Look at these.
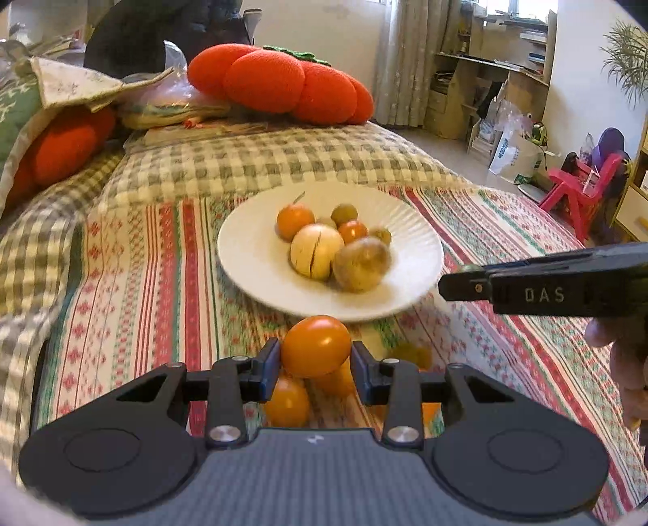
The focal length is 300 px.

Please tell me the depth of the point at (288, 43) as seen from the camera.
roughly 65.0 inches
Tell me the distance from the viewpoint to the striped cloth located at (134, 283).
roughly 11.1 inches
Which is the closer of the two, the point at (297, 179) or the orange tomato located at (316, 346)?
the orange tomato located at (316, 346)
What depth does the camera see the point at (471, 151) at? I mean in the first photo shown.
roughly 70.1 inches
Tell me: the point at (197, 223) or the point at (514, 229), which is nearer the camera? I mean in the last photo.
the point at (197, 223)
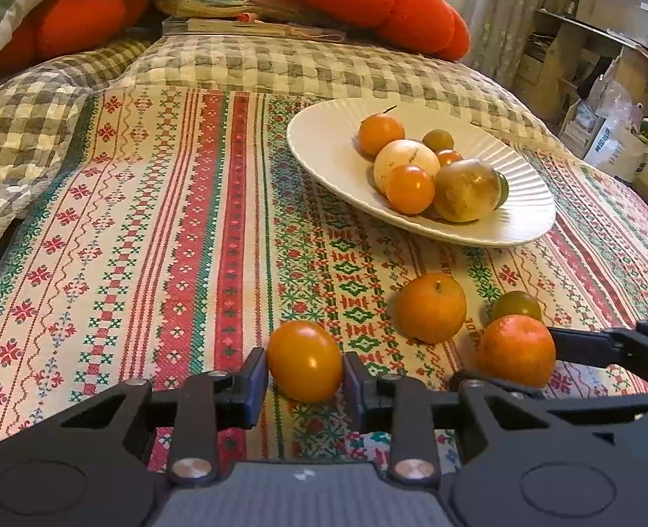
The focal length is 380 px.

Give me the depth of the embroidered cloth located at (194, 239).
roughly 9.0 inches
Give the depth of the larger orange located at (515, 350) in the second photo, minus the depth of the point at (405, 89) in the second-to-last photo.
-67.0 inches
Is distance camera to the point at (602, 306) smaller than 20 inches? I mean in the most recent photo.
yes
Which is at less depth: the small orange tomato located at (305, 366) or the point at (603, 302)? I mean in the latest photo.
the small orange tomato located at (305, 366)
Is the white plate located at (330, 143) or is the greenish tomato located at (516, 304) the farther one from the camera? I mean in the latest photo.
the white plate
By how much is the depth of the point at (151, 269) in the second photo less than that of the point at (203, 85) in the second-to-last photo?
8.0 inches
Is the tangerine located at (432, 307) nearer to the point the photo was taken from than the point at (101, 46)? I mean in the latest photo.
yes
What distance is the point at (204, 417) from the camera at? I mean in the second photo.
roughly 3.0 inches
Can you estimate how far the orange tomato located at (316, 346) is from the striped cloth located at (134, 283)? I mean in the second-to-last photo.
roughly 9.5 inches
